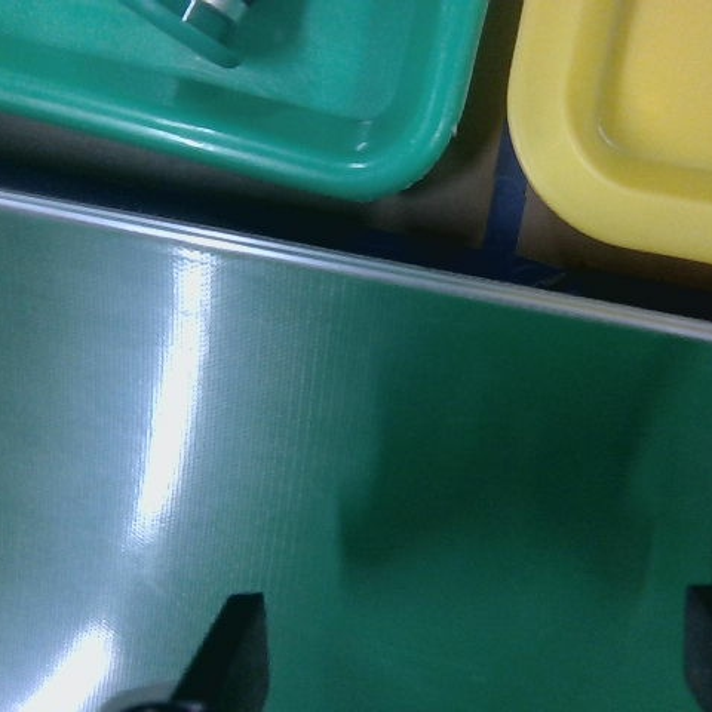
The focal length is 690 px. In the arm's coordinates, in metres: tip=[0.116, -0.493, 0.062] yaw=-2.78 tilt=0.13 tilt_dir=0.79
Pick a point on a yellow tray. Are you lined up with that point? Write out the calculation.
Yellow tray: at (711, 132)
Spot straight below the gripper: (470, 604)
Gap right in the image ≈ 0.065 m
Gap up in the image ≈ 0.111 m
Image right, in the arm's axes = (cos(yaw), sin(yaw)) = (cos(-2.78), sin(-2.78)) = (-0.935, -0.354)
Image up, in the arm's axes = (-sin(yaw), cos(yaw)) = (0.354, -0.935)
Move = gap right × image right + gap up × image up = 0.065 × (-0.935, -0.354) + 0.111 × (0.354, -0.935) = (-0.021, -0.127) m
Target = tip + move = (0.116, -0.493) + (-0.021, -0.127) = (0.095, -0.620) m
Length of the move = √((-0.021)² + (-0.127)²) = 0.129 m
Lined up (within 0.02 m)? 0.129 ≥ 0.02, so no
